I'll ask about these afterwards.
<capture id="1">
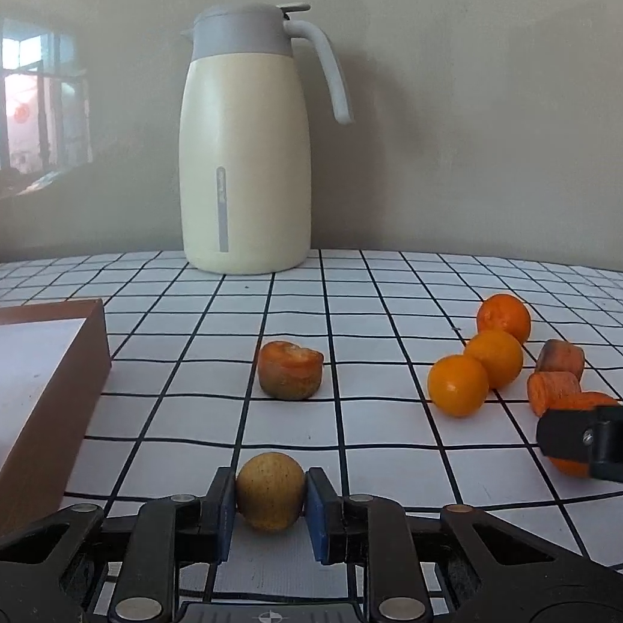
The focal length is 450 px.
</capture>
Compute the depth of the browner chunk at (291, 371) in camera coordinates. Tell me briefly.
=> Around 9.0 in.
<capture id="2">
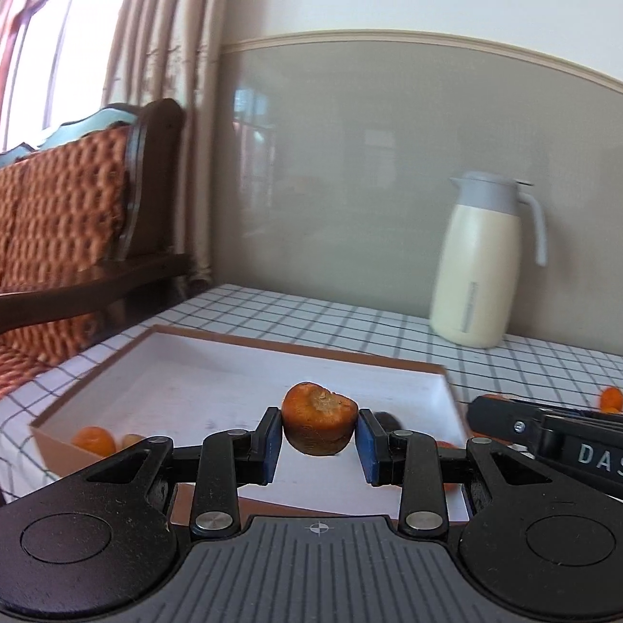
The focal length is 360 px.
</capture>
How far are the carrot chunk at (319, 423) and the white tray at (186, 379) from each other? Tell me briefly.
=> 10.9 in
